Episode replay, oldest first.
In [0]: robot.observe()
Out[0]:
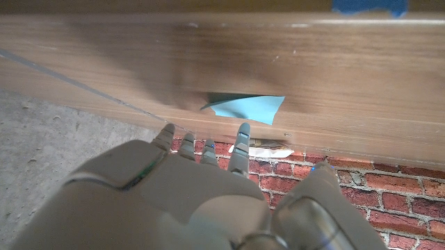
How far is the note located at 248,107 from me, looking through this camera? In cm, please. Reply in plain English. It's about 15.8 cm away.
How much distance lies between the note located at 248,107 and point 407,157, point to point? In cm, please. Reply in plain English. Roughly 51.2 cm.
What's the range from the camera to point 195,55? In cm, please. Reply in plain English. I'd estimate 8.8 cm.
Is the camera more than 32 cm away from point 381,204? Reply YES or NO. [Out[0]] YES
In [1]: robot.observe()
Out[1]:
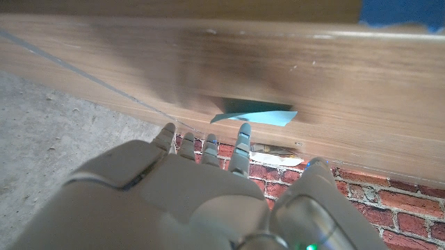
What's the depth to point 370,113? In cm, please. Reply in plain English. It's about 10.7 cm away.
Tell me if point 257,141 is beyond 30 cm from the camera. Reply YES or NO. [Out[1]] YES
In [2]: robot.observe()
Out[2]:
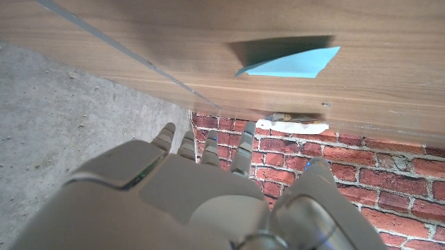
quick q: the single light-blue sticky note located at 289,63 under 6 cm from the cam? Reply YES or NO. NO
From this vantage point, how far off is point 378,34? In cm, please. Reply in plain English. Looks like 9.6 cm.
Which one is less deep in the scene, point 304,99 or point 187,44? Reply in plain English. The closer one is point 187,44.
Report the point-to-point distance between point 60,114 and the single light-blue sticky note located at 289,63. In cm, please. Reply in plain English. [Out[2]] It's about 42.1 cm.
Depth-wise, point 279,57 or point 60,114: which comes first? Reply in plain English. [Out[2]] Point 279,57 is closer.
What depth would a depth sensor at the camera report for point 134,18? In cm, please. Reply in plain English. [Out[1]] Somewhere near 7.1 cm.
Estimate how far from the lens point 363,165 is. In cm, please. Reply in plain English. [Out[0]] Its depth is about 68.5 cm.
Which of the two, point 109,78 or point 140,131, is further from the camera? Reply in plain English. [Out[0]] point 140,131
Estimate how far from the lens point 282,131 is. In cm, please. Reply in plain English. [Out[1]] I'd estimate 22.2 cm.
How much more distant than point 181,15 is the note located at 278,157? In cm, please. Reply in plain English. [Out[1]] 32.9 cm more distance.
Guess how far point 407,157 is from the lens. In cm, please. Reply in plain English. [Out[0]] Close to 39.7 cm.
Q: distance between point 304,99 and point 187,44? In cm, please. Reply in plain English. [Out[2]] Around 20.4 cm, point to point.
